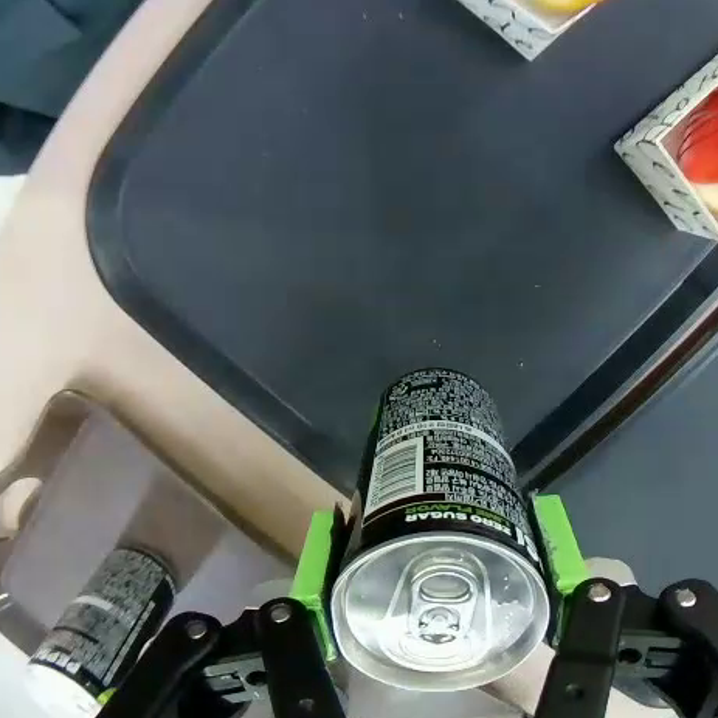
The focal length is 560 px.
(1) how wide would u say the can seen at [434, 481] is
A rough figure will do.
Solution: 5 cm.
(2) Could you estimate how far the can seen at [434, 481] is from the camera? A rough figure will do.
Solution: 13 cm.
